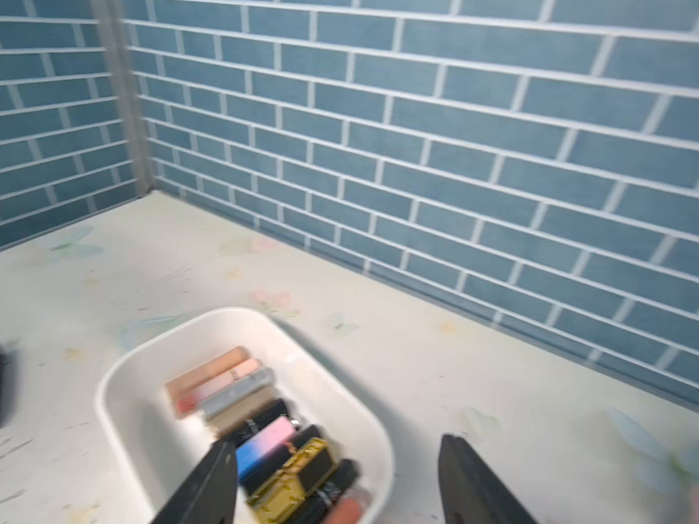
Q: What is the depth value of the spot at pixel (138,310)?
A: 18.1 inches
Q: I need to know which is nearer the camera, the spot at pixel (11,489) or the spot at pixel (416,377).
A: the spot at pixel (11,489)
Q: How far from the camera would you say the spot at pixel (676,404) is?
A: 17.7 inches
